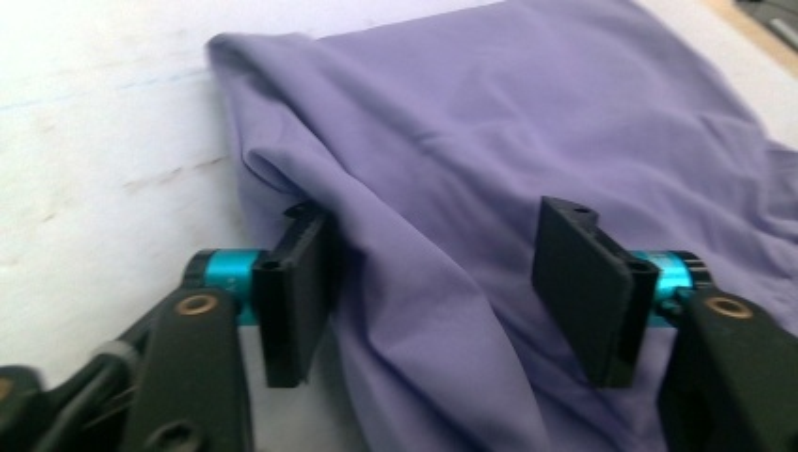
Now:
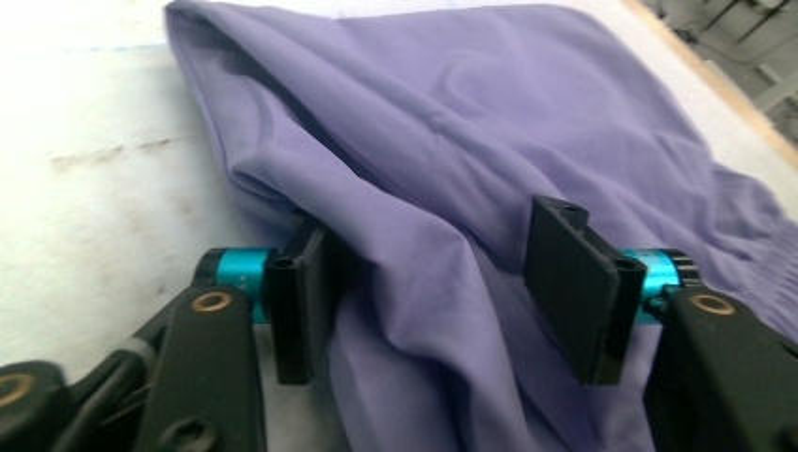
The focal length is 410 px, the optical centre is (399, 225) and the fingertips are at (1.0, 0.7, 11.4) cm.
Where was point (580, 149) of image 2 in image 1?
[616, 138]
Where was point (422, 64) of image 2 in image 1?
[444, 68]
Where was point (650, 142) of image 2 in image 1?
[694, 124]
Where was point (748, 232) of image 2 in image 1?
out of view
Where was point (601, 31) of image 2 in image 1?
[638, 10]
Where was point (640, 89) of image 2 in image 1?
[683, 69]
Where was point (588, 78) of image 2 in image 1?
[624, 62]
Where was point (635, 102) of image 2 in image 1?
[677, 83]
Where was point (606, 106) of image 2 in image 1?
[645, 90]
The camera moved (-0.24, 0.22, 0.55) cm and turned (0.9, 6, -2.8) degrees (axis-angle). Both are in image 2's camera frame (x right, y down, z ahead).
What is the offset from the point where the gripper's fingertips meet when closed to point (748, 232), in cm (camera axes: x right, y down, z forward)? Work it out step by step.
Same point in image 1: out of view, so can't triangulate
Depth ≈ 14.9 cm
Right of the camera = (x − centre x) × depth ÷ focal length = (748 − 399) × 14.9 ÷ 410 = 12.7 cm
Down from the camera = (y − centre y) × depth ÷ focal length = (232 − 225) × 14.9 ÷ 410 = 0.3 cm
From the fingertips = (right, down, depth) − fingertips = (12.7, 0.3, 14.9) − (1.0, 0.7, 11.4) = (11.7, -0.4, 3.5) cm
Would closing now pinch that exact spot? no
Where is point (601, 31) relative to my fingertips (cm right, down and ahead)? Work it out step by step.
Same point in image 1: (638, 10)
Lens distortion: small, but the parallax is too slight for a reliable depth
Depth ≈ 20.7 cm
Right of the camera = (x − centre x) × depth ÷ focal length = (601 − 399) × 20.7 ÷ 410 = 10.2 cm
Down from the camera = (y − centre y) × depth ÷ focal length = (31 − 225) × 20.7 ÷ 410 = -9.8 cm
From the fingertips = (right, down, depth) − fingertips = (10.2, -9.8, 20.7) − (1.0, 0.7, 11.4) = (9.2, -10.5, 9.3) cm
Would closing now pinch that exact spot? no
